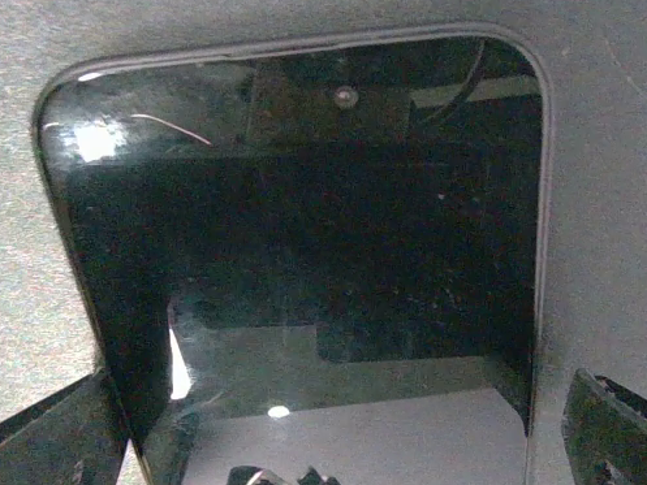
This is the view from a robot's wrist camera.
Estimate the camera's range to the point at (x=121, y=203). 7.9 cm.
Judging from the image, how far is the point at (x=121, y=203) from the point at (x=25, y=193)? 1.8 cm.
Tell me the distance from the viewpoint to the point at (x=120, y=342). 8.8 cm.
How far away does the point at (x=264, y=134) sit from the point where this was shot? 7.6 cm.
What distance is the point at (x=115, y=398) from the camera at? 9.5 cm.
How far away does the point at (x=438, y=133) sit from the point where this was shot? 7.6 cm.
